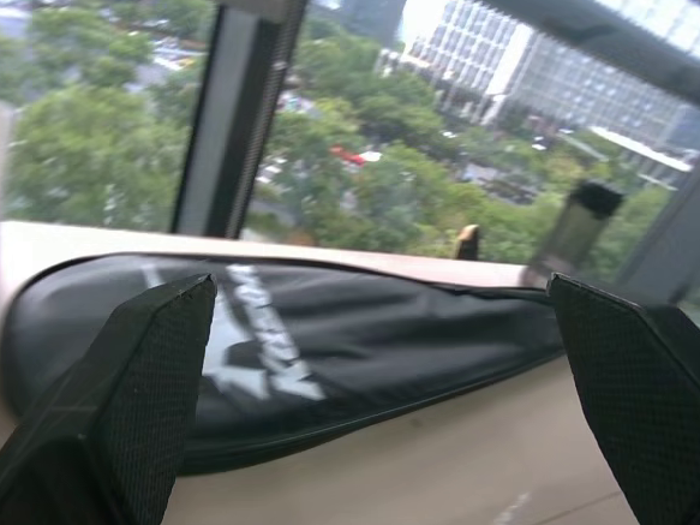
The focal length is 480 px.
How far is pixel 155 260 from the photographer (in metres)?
0.360

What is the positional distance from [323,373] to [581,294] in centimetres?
24.8

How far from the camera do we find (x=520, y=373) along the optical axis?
45.2 centimetres

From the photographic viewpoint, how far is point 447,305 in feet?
1.529

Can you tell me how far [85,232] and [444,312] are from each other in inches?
12.66

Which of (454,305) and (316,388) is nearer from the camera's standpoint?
(316,388)

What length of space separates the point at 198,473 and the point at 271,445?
0.042 meters

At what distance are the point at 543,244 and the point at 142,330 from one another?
68.1cm

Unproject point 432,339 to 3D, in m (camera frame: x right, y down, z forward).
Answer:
(0.072, 0.067, 0.416)

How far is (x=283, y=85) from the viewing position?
64.5cm

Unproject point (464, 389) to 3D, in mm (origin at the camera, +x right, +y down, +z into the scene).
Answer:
(94, 105, 394)

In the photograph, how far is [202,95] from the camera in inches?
27.45

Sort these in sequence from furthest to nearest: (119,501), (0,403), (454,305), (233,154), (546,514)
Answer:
(233,154)
(454,305)
(546,514)
(0,403)
(119,501)

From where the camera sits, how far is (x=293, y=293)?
14.95 inches

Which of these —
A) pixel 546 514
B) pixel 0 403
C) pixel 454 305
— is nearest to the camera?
pixel 0 403

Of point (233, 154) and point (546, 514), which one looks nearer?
point (546, 514)

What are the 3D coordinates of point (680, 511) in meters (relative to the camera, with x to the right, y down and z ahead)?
(0.045, 0.034, 0.065)

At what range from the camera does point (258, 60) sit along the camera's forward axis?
633 mm

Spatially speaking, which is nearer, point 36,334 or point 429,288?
point 36,334

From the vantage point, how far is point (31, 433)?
0.183ft

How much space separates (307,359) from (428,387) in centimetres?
10.2

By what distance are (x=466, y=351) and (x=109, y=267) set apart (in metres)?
0.298

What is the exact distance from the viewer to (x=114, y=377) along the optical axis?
61 mm
